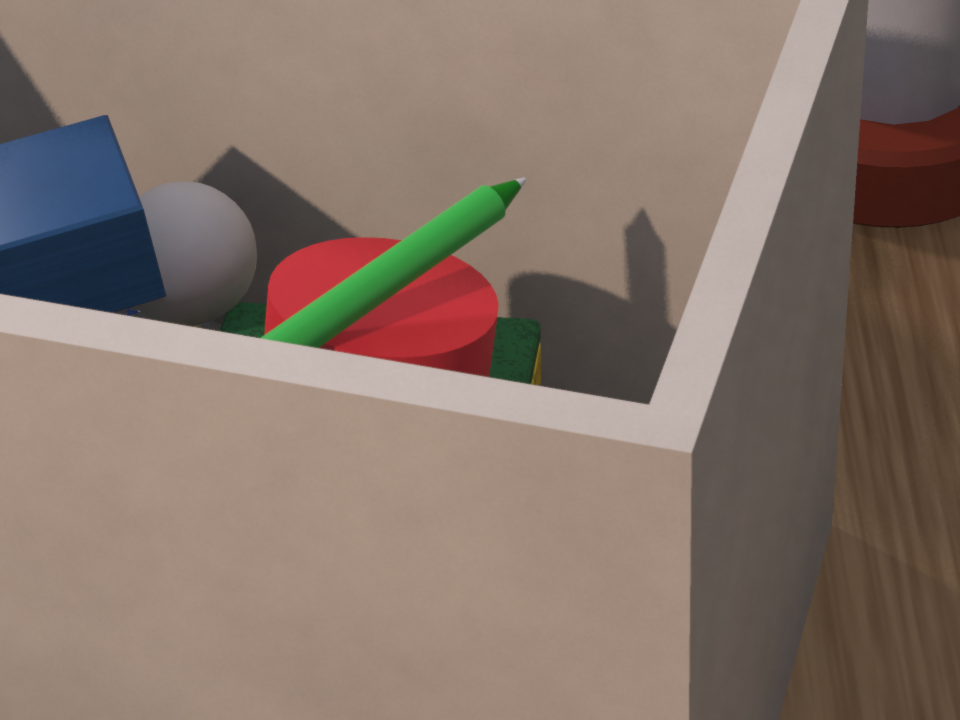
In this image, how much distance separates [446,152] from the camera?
659 mm

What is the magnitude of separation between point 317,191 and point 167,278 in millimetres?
61

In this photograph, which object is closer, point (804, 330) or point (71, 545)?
point (71, 545)

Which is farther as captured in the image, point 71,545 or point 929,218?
point 929,218

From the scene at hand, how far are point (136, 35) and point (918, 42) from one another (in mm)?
293

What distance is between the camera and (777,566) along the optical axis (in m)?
0.605

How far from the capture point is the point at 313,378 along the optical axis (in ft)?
1.520

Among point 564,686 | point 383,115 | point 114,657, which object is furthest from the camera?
point 383,115

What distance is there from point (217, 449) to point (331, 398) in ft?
0.116

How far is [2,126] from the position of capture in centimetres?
70.7

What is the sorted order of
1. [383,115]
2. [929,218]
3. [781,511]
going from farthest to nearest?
[929,218], [383,115], [781,511]

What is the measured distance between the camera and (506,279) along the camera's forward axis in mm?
685

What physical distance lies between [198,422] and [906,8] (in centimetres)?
40.3

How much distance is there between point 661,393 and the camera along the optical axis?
0.454 m

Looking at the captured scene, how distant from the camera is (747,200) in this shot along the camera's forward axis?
500 millimetres

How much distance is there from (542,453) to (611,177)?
207 mm

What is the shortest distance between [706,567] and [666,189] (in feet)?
0.606

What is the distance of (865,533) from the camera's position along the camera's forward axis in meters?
0.724

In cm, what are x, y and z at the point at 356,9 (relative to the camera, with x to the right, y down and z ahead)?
(-3.5, -9.9, 63.5)

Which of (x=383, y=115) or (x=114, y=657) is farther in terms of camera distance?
(x=383, y=115)

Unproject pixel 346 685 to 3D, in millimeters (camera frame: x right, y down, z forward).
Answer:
(-31, 76, 525)

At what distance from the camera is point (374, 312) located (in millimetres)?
587

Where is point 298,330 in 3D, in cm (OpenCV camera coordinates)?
(-4.5, -0.7, 56.2)
